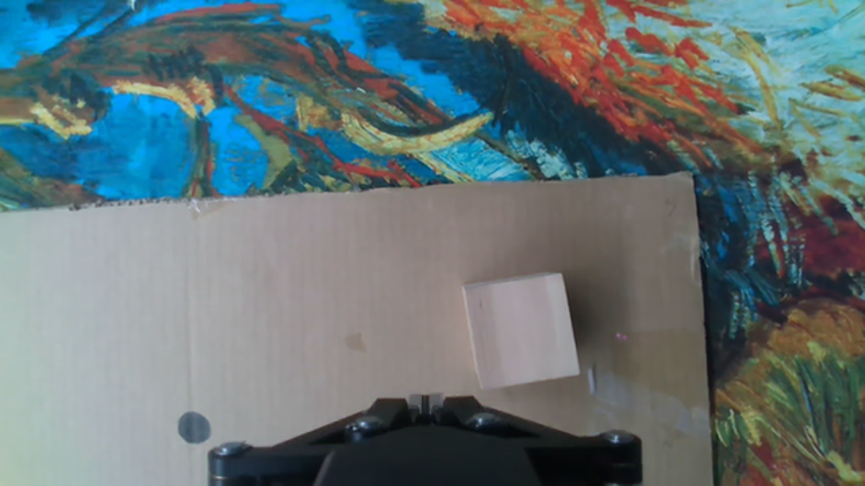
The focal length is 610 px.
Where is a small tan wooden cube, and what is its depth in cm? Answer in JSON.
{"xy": [521, 330], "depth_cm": 36.0}
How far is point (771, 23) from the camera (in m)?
0.43
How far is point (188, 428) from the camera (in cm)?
41.5
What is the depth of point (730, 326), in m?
0.42
